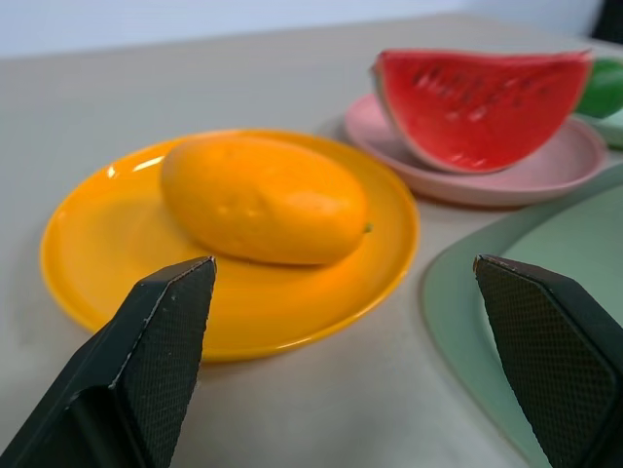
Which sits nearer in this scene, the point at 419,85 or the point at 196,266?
the point at 196,266

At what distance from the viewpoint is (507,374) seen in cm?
8.7

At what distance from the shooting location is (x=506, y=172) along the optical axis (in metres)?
0.289

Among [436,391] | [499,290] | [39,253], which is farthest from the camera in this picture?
[39,253]

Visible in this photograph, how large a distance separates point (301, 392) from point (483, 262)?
9.4 cm

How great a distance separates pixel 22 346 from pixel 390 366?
161mm

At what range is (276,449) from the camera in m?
0.138

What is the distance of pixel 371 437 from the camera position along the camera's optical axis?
0.142 m

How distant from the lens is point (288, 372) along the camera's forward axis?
0.161 metres

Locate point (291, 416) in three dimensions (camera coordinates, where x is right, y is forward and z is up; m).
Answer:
(-0.008, 0.147, -0.070)

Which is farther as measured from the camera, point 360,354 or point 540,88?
point 540,88

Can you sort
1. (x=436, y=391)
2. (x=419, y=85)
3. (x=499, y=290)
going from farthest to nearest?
(x=419, y=85)
(x=436, y=391)
(x=499, y=290)

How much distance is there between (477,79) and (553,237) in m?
0.120

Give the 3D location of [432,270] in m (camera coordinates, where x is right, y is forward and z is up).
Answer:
(0.064, 0.206, -0.019)

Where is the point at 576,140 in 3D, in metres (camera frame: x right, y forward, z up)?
(0.206, 0.296, 0.074)

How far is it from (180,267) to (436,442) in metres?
0.115

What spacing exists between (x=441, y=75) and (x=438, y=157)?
0.056m

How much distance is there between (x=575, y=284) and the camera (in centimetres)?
7.4

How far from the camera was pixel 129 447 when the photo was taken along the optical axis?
6.0 cm

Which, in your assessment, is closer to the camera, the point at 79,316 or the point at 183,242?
the point at 79,316

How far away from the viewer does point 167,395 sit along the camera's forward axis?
7.0cm

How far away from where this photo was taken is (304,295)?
0.188 metres

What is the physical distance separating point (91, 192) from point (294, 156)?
13.5 cm
